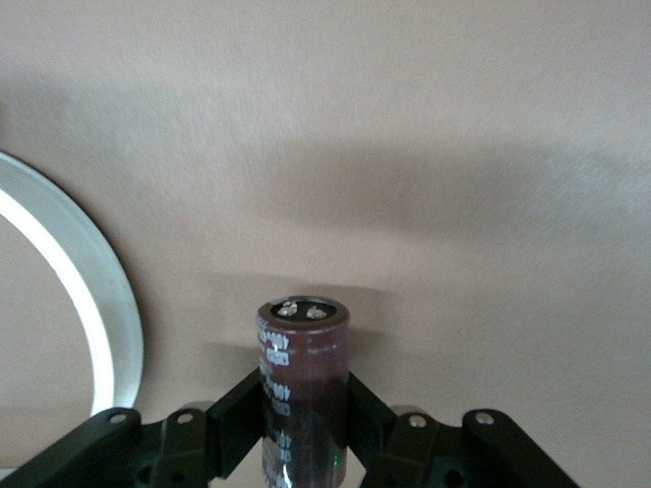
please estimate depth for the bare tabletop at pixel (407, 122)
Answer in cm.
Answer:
about 14.3 centimetres
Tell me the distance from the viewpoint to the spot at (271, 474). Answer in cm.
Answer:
about 12.9 centimetres
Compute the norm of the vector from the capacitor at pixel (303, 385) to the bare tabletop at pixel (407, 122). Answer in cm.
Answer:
about 9.7 centimetres
